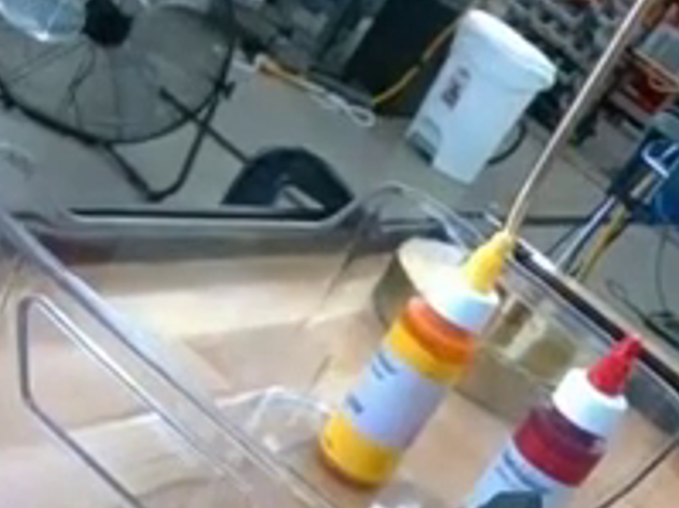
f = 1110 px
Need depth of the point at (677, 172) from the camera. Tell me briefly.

Looks like 96.9 centimetres.

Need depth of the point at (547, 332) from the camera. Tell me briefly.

Looks like 54.9 centimetres.

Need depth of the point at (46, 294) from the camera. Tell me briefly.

Looks like 28.0 centimetres.

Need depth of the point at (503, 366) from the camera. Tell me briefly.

Looks like 55.3 centimetres.

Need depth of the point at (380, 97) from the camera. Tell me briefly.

Looks like 333.7 centimetres.

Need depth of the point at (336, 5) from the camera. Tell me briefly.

Looks like 328.3 centimetres.

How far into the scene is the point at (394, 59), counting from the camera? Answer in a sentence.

I'd estimate 331.4 centimetres.

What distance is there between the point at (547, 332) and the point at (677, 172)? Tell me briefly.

Roughly 47.9 centimetres in a straight line.

